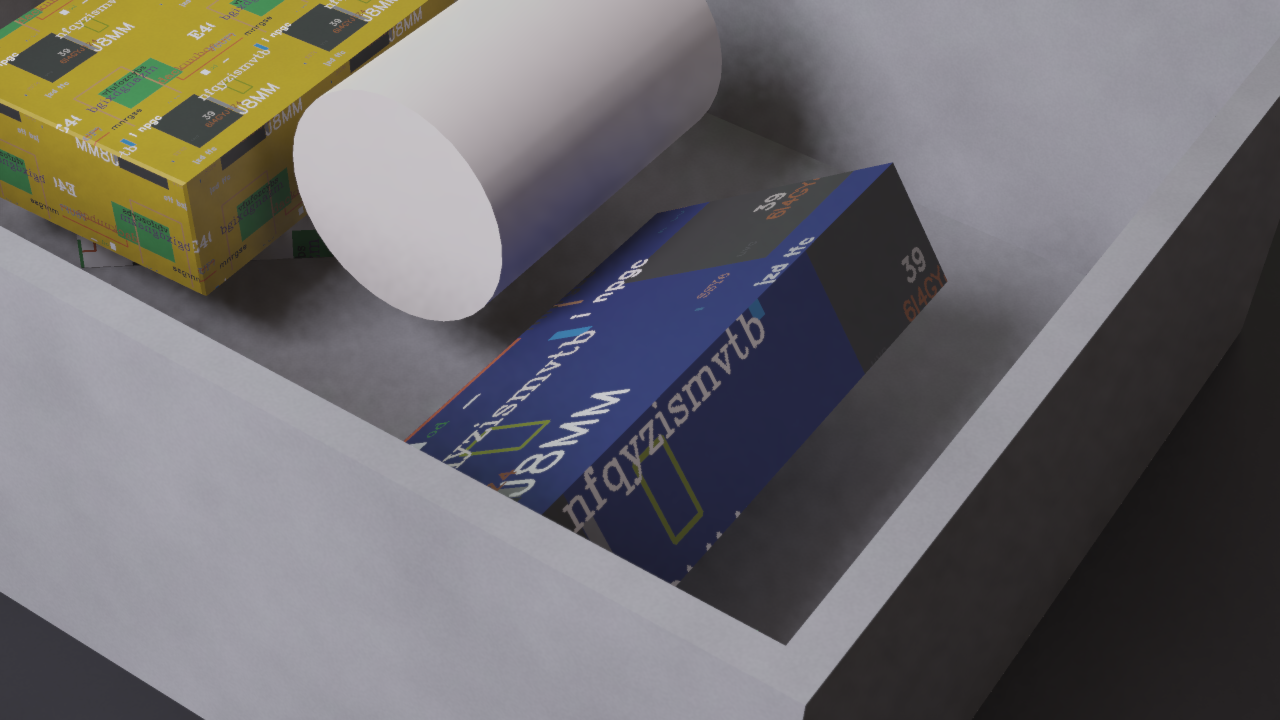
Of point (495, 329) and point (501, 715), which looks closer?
point (501, 715)

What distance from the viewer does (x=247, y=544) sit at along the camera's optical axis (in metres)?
0.45

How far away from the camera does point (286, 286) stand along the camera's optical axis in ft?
2.06

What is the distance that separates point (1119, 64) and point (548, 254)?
0.18 metres

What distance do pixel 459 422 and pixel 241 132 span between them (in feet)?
0.35

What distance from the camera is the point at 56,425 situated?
0.47m

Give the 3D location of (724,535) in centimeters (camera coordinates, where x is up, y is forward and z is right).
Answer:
(-4.7, 56.4, 2.3)

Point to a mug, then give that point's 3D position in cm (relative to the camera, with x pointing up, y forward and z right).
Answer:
(496, 139), at (5.7, 54.3, -3.7)

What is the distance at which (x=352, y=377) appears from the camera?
23.64 inches

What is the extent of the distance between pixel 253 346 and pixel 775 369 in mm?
173

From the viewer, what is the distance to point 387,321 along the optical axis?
619 millimetres

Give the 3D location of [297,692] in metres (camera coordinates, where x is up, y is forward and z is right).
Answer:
(-0.076, 0.477, -0.078)

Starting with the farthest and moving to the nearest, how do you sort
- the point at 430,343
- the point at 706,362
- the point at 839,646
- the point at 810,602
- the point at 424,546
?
the point at 430,343 → the point at 810,602 → the point at 706,362 → the point at 424,546 → the point at 839,646

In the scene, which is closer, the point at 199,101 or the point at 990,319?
the point at 199,101

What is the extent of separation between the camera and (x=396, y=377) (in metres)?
0.60

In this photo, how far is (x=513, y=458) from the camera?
491 mm

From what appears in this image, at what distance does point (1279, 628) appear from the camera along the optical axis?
0.56 meters

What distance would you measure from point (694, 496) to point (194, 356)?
12.3 cm
